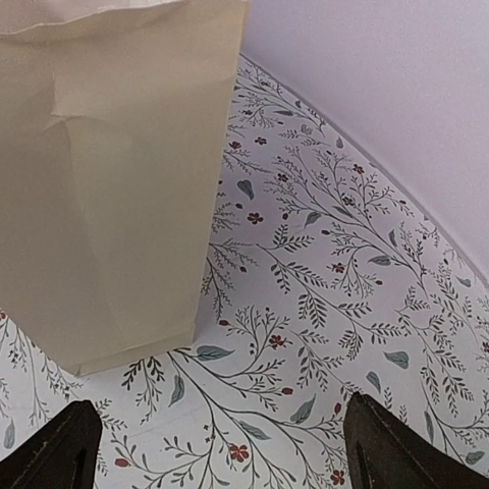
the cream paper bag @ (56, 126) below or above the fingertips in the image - Above.
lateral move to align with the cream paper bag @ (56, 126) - Left 0.048m.
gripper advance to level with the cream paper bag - 0.036m.
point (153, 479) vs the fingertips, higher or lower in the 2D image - Lower.
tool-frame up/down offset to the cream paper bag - Up 0.079m.
